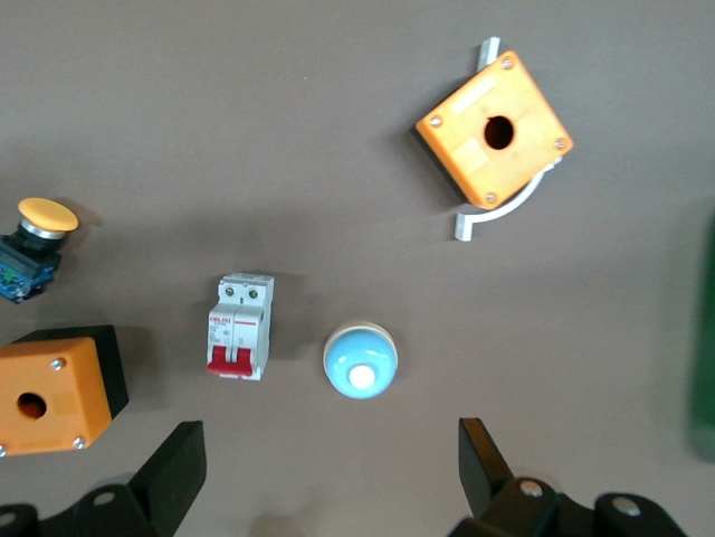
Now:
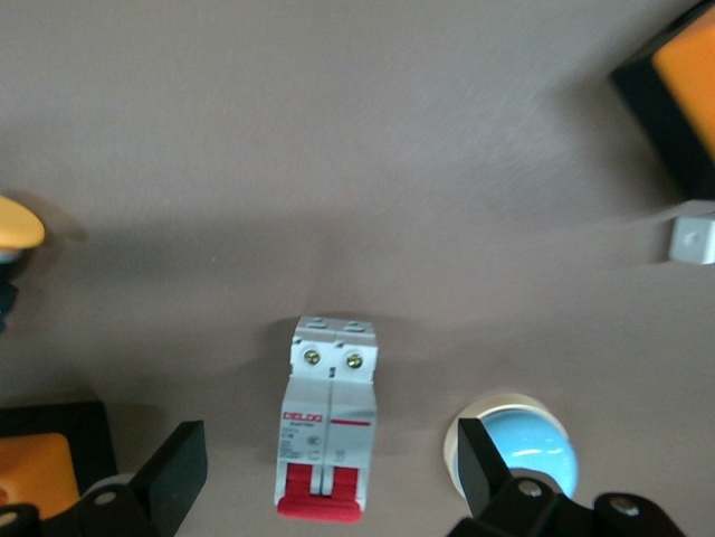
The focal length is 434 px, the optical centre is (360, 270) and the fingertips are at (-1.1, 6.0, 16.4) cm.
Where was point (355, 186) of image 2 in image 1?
[263, 194]
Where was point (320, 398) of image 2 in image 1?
[230, 311]
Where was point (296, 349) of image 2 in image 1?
[221, 287]
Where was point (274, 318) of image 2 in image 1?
[215, 274]
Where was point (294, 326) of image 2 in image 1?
[223, 276]
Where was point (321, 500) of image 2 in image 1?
[231, 364]
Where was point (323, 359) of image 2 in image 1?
[236, 293]
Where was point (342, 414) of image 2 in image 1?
[241, 318]
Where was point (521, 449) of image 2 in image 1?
[363, 351]
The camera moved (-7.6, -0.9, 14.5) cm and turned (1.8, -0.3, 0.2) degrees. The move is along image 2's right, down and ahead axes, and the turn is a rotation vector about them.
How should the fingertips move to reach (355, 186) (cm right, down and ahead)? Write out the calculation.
Same point in image 1: (263, 194)
Lens distortion: small
Without the rotation = (263, 194) rotated by (-1.8, 0.3, -0.2) degrees = (266, 208)
Shift in x = 266 - 355 = -89 px
Pixels from centre = 266 - 360 = -94 px
Depth = (focal length * move right - pixels from centre * move ahead) / shift = (434 * (-7.6) - (-94) * 14.5) / (-89) = (-3298.4 - (-1363)) / (-89) = -1935.4 / (-89) = 21.7 cm
Right of the camera = (x - centre x) * depth / focal length = (355 - 360) * 21.7 / 434 = -0.2 cm
Down from the camera = (y - centre y) * depth / focal length = (186 - 270) * 21.7 / 434 = -4.2 cm
Offset = (right, down, depth) - fingertips = (-0.2, -4.2, 21.7) - (-1.1, 6.0, 16.4) = (0.9, -10.2, 5.3) cm
Between the fingers? no
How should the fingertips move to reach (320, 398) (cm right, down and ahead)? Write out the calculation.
Same point in image 1: (230, 311)
Lens distortion: small
Without the rotation = (230, 311) rotated by (-1.8, 0.3, -0.2) degrees = (232, 325)
Shift in x = 232 - 320 = -88 px
Pixels from centre = 232 - 360 = -128 px
Depth = (focal length * move right - pixels from centre * move ahead) / shift = (434 * (-7.6) - (-128) * 14.5) / (-88) = (-3298.4 - (-1856)) / (-88) = -1442.4 / (-88) = 16.4 cm
Right of the camera = (x - centre x) * depth / focal length = (320 - 360) * 16.4 / 434 = -1.5 cm
Down from the camera = (y - centre y) * depth / focal length = (398 - 270) * 16.4 / 434 = 4.8 cm
Offset = (right, down, depth) - fingertips = (-1.5, 4.8, 16.4) - (-1.1, 6.0, 16.4) = (-0.4, -1.2, 0.0) cm
Between the fingers? maybe
